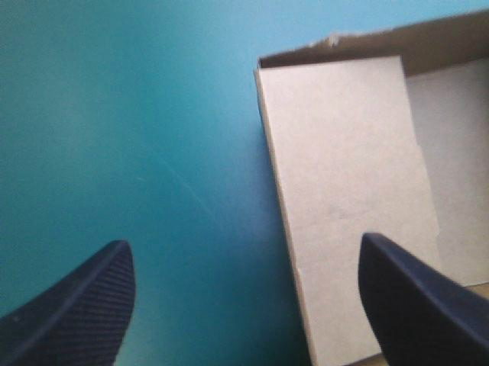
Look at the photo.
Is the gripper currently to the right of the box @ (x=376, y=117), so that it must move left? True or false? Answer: False.
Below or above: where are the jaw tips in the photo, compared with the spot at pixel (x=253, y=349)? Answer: Above.
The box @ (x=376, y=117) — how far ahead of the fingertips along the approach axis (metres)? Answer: 0.121
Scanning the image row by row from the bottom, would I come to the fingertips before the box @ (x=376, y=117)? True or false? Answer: True.
